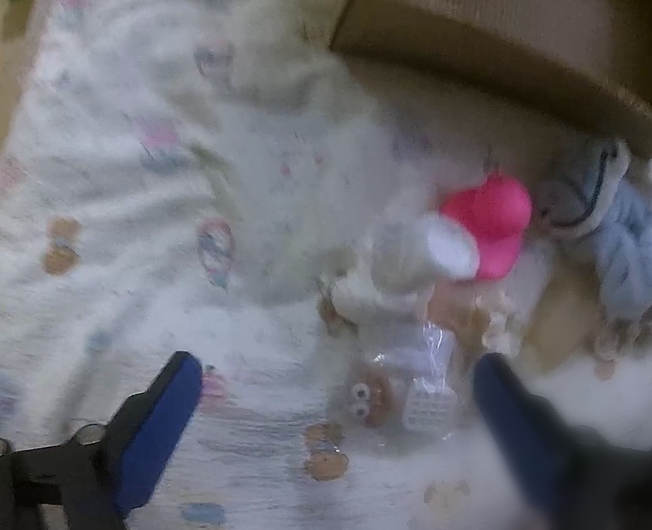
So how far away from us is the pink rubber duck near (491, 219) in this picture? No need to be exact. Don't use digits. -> One hundred fifty-seven millimetres.
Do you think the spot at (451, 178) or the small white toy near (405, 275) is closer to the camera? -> The small white toy near (405, 275).
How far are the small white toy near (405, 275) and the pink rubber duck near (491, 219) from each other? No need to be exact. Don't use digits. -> Fifty-seven millimetres.
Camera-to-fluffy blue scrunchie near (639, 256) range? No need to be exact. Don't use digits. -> One hundred fifty-one millimetres.
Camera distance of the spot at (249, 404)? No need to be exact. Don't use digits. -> One hundred fifty-three millimetres.
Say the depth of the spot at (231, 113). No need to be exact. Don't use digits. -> One hundred sixty-two millimetres.
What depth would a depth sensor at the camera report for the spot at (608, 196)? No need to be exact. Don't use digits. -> One hundred fifty-three millimetres.
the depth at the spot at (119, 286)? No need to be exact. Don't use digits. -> One hundred fifty-seven millimetres.
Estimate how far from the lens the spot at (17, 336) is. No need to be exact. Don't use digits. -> One hundred thirty-four millimetres.
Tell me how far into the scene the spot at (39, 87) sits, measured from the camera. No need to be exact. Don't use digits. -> One hundred forty-eight millimetres.
